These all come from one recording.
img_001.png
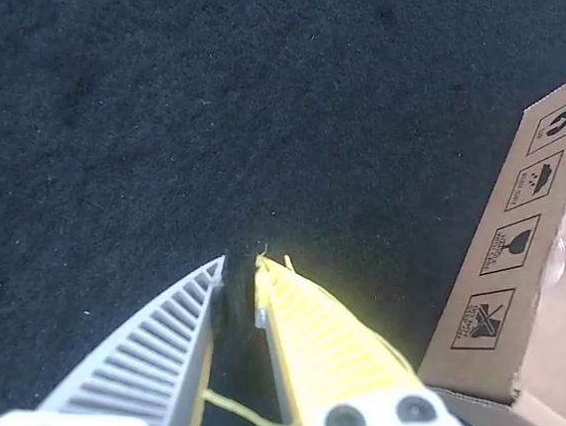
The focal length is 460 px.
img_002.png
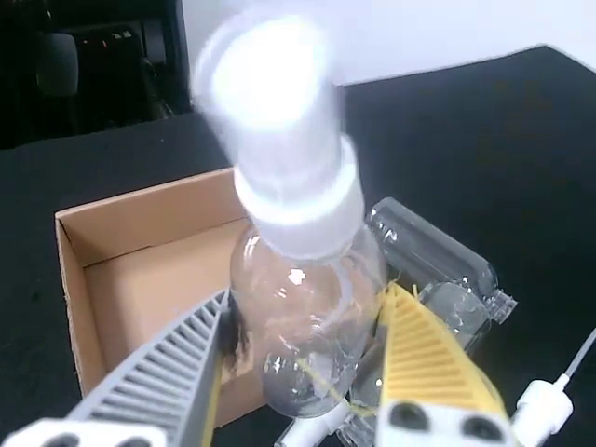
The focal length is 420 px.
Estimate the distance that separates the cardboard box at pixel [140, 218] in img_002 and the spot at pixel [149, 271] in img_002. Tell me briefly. 1.6 in or so.
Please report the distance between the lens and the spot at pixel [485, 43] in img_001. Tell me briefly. It's 9.5 in away.
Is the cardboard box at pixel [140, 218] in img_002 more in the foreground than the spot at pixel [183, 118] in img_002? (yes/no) yes
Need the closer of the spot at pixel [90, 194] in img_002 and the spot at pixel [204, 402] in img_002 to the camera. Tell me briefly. The spot at pixel [204, 402] in img_002 is closer to the camera.
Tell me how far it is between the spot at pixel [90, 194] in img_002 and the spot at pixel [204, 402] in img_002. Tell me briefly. 13.5 in
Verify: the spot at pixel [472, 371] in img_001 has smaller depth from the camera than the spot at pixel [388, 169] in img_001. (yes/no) yes
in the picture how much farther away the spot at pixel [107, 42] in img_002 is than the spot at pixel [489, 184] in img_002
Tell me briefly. Just about 45.4 in.
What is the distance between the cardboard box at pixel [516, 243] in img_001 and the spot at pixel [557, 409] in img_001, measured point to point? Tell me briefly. About 3.0 in.
